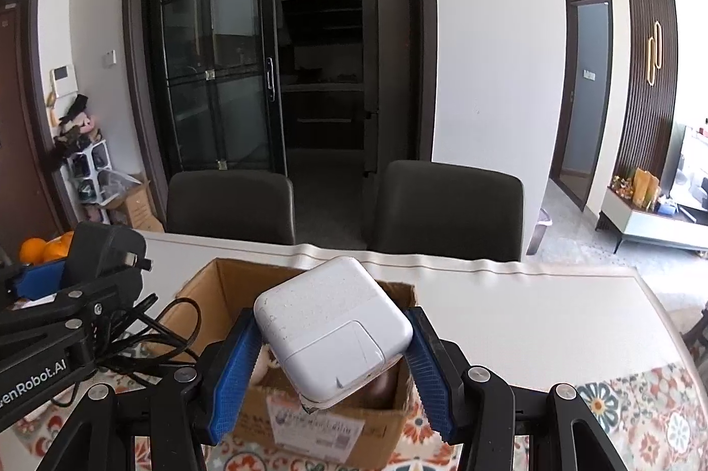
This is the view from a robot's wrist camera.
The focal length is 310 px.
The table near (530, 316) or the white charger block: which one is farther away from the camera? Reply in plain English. I'd go with the table.
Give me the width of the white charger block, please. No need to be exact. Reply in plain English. 4 centimeters wide.
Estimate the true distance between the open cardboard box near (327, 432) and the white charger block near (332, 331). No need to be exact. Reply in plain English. It comes to 18 centimeters.
